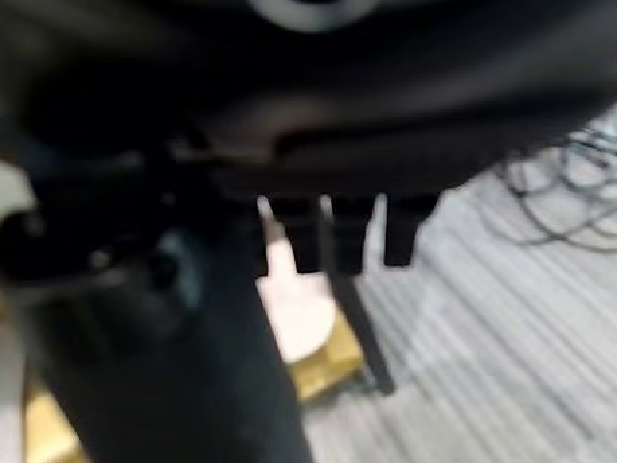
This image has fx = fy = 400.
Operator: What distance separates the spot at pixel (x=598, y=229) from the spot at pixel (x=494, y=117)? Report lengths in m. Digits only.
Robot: 0.715
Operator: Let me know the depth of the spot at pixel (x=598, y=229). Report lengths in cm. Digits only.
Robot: 61.4
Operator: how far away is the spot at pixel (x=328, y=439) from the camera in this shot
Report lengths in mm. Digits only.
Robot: 566
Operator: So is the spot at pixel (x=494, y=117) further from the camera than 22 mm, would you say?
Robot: yep
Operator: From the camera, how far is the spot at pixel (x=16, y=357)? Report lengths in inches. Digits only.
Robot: 17.7
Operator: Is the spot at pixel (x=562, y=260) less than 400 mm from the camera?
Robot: nope
